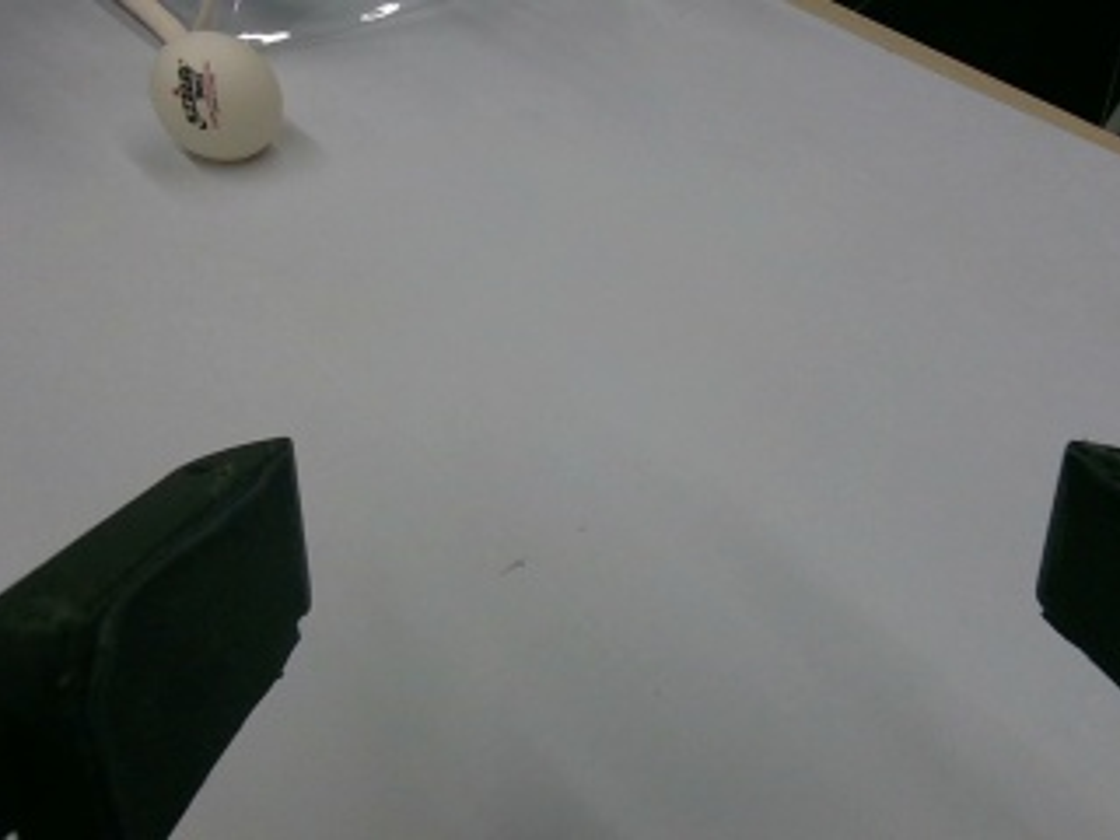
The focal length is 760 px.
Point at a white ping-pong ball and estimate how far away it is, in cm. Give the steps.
Pixel: (215, 96)
Opposite edges: (166, 124), (268, 63)
Apparent span = sqrt((268 - 166)**2 + (124 - 63)**2) = 119 px
True span ~ 3.8 cm
Depth = focal length * true span / apparent span = 760 * 3.8 / 119 = 24.3 cm
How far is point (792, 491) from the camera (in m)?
0.200
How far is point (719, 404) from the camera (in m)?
0.218
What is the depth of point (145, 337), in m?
0.202
